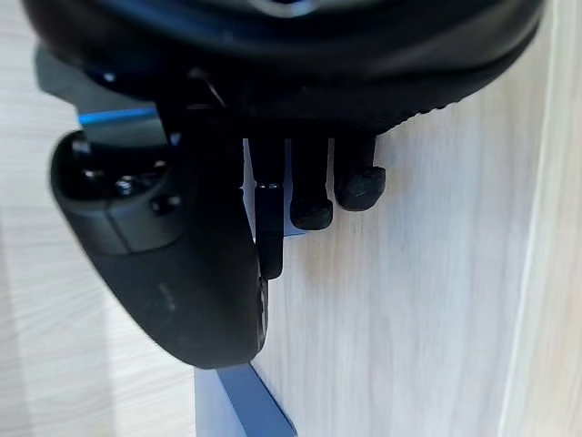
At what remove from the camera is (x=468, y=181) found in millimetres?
95

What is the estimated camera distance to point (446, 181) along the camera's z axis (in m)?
0.10

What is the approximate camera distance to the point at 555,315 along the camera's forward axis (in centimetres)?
8.2

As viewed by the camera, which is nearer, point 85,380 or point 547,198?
point 547,198

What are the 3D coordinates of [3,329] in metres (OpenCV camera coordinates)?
(-0.337, 0.125, 0.309)

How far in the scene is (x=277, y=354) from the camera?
9.01 inches

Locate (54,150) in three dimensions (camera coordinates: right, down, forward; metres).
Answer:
(-0.041, -0.012, 0.046)

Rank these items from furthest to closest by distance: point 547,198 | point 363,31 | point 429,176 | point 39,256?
point 39,256 → point 429,176 → point 547,198 → point 363,31

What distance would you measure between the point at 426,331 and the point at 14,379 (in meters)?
0.46

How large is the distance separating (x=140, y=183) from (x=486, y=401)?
0.424 ft

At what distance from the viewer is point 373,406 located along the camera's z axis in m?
0.15

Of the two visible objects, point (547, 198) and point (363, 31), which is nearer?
point (363, 31)

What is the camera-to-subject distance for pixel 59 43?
0.135 ft

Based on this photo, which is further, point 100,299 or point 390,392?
point 100,299

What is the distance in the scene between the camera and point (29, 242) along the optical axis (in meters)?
0.32

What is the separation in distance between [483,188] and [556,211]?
2.0 cm

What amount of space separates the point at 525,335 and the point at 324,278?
0.10 meters

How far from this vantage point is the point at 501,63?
53 millimetres

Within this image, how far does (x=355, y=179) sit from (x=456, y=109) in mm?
42

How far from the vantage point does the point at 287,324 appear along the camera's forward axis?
0.21 meters

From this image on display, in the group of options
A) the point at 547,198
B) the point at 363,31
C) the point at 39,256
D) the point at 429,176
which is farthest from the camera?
the point at 39,256

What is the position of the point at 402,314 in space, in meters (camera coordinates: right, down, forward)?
(0.049, 0.043, 0.125)

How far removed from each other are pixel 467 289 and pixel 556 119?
0.195ft
